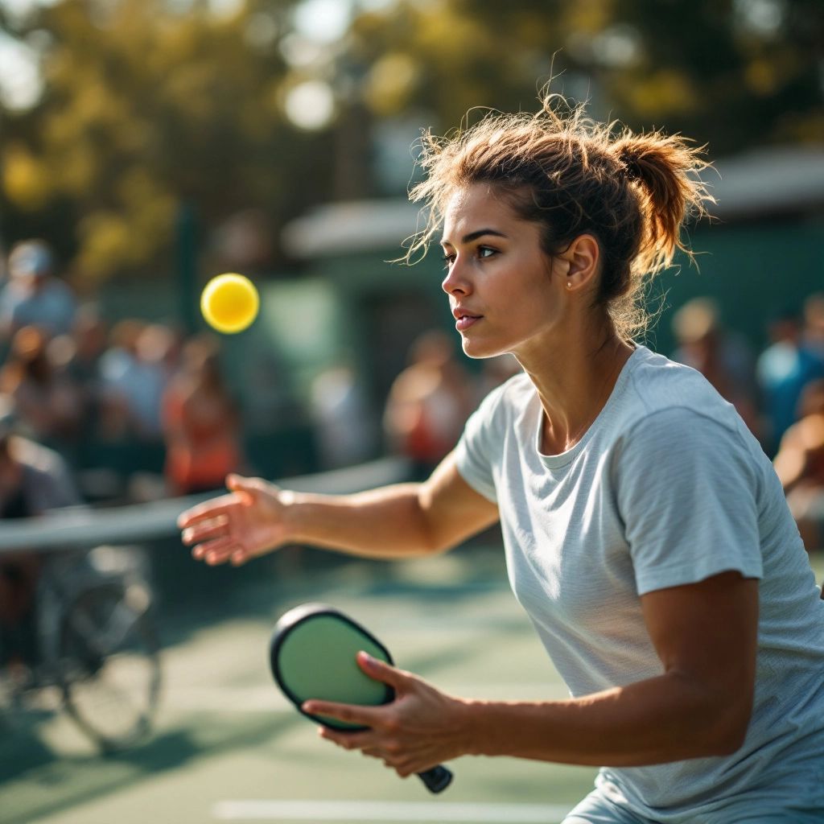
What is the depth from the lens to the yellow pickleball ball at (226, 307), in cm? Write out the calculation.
Opposite edges: (229, 273), (229, 334)
Physical size parallel to the image plane ≈ 19.1 cm
Apparent size = 334 − 273 = 61 px
Focal length ≈ 1330 px
Depth = focal length × physical size / apparent size = 1330 × 19.1 / 61 = 416.4 cm
